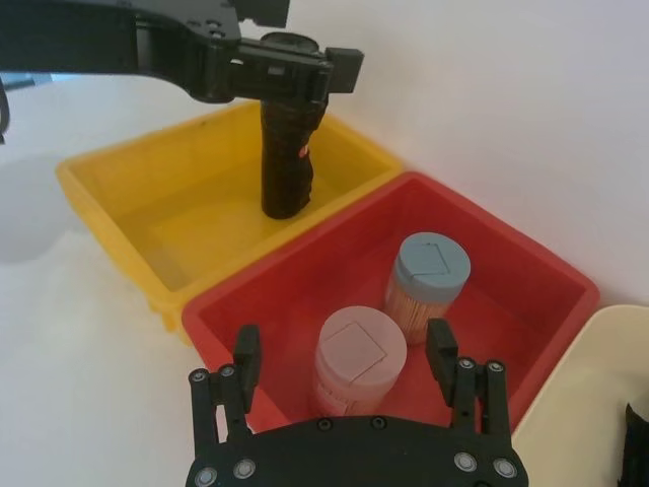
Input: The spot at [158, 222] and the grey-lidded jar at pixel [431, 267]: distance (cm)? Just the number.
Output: 28.1
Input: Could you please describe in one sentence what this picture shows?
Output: A robotic gripper is positioned over a red bin holding two lidded jars, while another robotic arm holds a dark cylindrical object over a yellow bin.
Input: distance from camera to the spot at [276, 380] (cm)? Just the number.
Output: 31.2
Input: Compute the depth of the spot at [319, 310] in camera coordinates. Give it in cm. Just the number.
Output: 35.3
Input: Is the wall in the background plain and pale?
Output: Yes, it is.
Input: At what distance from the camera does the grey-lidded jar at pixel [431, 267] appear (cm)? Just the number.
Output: 29.1
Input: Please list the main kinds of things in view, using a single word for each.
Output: Bins, jars, grippers
